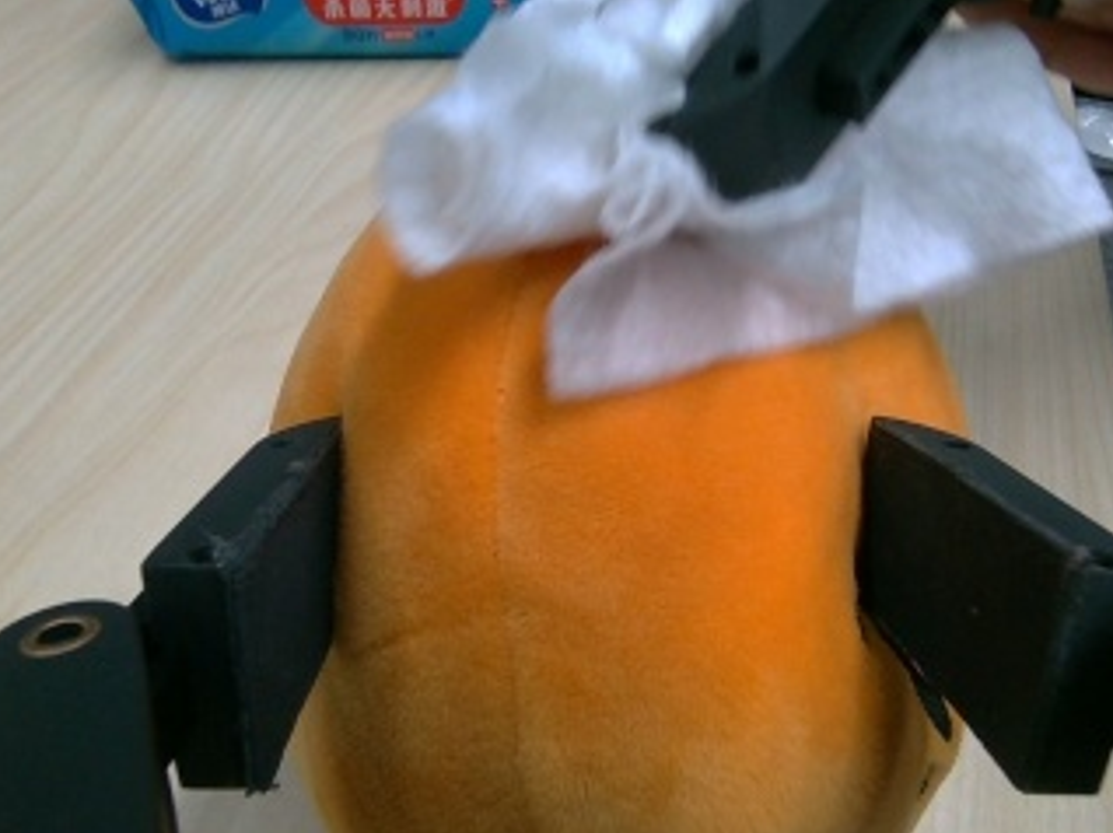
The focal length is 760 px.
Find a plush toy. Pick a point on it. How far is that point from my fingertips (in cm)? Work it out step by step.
Where the fingertips would meet: at (608, 460), depth ≈ 11.2 cm
Plush toy: at (614, 670), depth ≈ 7.2 cm
Forward = object depth − fingertip depth = 7.2 − 11.2 = -4.0 cm
Right of the fingertips ≈ -0.3 cm
Down from the fingertips ≈ 1.7 cm
Distance = √(forward² + right² + down²) = √((-4.0)² + (-0.3)² + 1.7²) = 4.4 cm
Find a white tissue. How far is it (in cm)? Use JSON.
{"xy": [950, 190], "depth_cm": 9.7}
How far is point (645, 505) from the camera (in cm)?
7.4
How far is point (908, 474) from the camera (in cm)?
8.1
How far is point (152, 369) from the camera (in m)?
0.213
